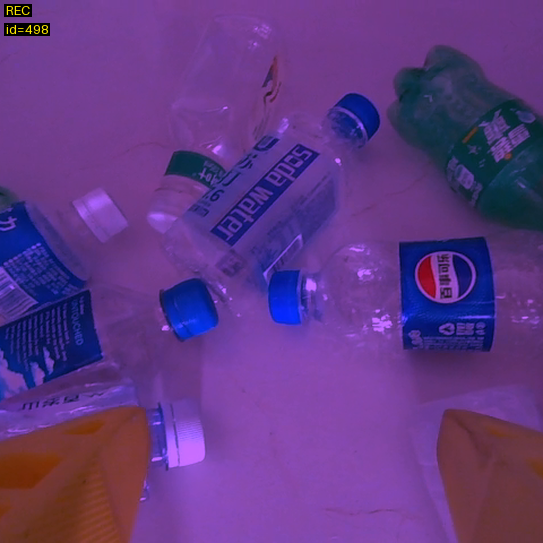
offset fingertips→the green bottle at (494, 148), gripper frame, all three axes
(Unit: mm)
right 107 millimetres, up 25 millimetres and forward 173 millimetres

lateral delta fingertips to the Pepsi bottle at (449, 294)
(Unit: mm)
right 70 millimetres

